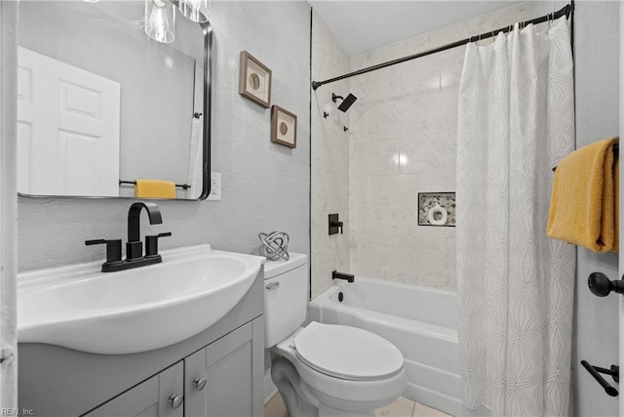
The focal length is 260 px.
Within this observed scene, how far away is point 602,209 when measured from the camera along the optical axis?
66 cm

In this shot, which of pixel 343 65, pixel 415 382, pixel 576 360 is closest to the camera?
pixel 576 360

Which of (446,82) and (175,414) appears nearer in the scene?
(175,414)

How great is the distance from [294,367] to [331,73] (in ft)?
6.95

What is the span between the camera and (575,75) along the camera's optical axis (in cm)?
104

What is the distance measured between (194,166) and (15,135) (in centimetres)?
88

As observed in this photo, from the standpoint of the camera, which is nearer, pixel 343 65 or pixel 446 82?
pixel 446 82

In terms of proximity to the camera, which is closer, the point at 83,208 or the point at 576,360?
the point at 83,208

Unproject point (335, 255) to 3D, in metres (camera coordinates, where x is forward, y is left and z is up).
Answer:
(2.22, -0.20, -0.40)

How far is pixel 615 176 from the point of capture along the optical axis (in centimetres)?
66

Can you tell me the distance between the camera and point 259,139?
1416 millimetres

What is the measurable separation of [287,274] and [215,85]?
91 centimetres

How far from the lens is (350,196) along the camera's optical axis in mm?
2475

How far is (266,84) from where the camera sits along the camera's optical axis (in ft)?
4.68

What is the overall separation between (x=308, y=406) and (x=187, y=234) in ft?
3.17

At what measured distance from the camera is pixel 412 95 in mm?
2160

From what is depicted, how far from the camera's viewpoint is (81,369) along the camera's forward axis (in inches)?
18.7

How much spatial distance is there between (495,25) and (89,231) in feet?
8.92

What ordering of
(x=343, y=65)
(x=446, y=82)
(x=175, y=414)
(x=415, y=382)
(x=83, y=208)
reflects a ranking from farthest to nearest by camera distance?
(x=343, y=65)
(x=446, y=82)
(x=415, y=382)
(x=83, y=208)
(x=175, y=414)

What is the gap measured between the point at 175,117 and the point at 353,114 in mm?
1771

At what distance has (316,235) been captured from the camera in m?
1.94

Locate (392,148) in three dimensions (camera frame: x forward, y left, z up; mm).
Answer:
(2256, -701, 518)

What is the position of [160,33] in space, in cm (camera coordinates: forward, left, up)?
(99, 58, 67)
